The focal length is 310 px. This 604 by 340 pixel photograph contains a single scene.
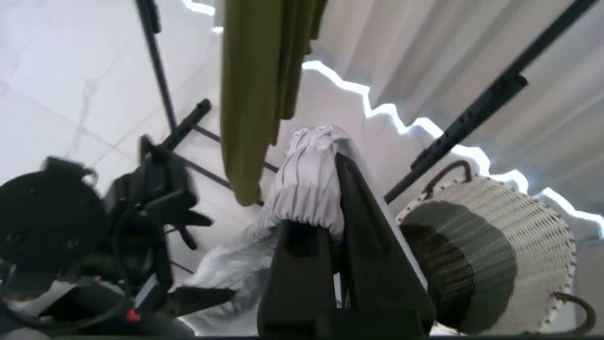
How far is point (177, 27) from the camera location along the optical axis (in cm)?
139.2

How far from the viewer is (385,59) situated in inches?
48.96

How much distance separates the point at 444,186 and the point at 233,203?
0.657 m

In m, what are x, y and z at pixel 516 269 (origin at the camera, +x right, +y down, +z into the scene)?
(0.569, 0.263, 0.789)

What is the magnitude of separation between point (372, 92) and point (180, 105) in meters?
0.811

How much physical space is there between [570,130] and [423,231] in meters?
0.668

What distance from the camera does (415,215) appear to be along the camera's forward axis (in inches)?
35.48

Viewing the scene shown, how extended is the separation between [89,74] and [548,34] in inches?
54.99

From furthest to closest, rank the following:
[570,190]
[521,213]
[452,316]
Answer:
[570,190]
[452,316]
[521,213]

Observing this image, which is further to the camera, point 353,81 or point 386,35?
point 353,81

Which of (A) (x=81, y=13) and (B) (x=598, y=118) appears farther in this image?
(A) (x=81, y=13)

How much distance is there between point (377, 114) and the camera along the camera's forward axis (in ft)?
4.517

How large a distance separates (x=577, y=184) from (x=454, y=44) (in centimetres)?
79.1

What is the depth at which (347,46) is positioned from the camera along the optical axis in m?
1.293

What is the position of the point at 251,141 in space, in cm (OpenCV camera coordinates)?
(-8.9, -5.2, 56.9)

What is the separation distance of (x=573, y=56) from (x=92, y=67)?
1.681m

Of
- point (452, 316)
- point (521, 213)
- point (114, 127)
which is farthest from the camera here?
point (114, 127)

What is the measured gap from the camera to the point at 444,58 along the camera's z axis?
1110mm

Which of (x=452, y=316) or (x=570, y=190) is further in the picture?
(x=570, y=190)

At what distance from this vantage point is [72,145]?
1018 mm

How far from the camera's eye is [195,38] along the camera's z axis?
138.5cm

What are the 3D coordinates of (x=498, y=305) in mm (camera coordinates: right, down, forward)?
(498, 341, 753)

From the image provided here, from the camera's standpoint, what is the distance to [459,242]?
944 mm
